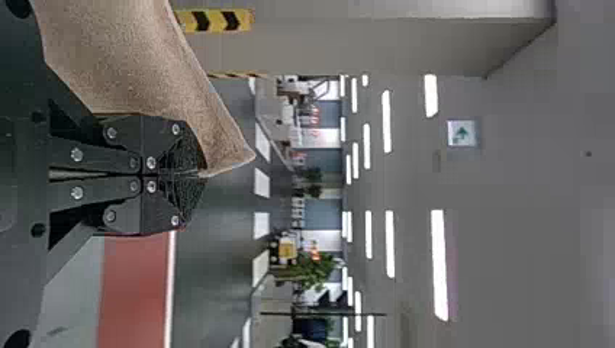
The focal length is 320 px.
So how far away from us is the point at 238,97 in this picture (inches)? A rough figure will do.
Maybe 200 in.

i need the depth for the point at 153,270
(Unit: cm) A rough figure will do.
242 cm from the camera.

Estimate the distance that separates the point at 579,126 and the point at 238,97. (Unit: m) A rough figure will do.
My estimate is 4.39 m.

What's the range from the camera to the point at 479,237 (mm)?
2790 mm from the camera.

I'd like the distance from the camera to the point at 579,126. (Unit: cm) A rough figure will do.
Roughly 174 cm from the viewpoint.

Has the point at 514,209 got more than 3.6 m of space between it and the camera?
No.

